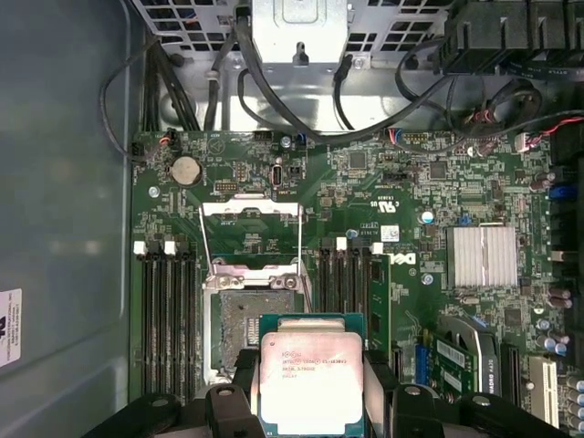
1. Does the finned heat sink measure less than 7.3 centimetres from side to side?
Yes.
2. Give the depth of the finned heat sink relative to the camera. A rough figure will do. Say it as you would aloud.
Twenty-five centimetres.
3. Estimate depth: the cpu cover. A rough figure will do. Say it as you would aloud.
Twenty-six centimetres.
